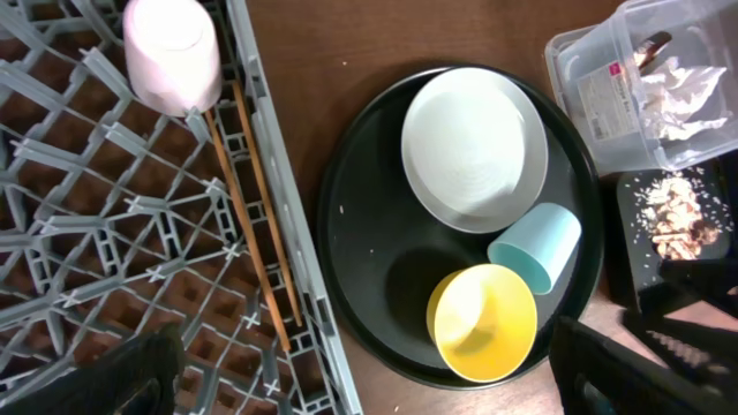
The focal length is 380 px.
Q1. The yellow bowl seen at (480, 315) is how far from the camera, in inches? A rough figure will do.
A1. approx. 17 in

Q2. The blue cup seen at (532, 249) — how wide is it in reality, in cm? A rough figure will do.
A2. approx. 6 cm

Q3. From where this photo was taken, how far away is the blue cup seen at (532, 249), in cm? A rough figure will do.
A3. approx. 38 cm

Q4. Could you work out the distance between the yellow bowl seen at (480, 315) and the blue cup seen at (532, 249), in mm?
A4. approx. 102 mm

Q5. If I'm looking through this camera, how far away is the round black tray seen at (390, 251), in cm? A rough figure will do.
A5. approx. 41 cm

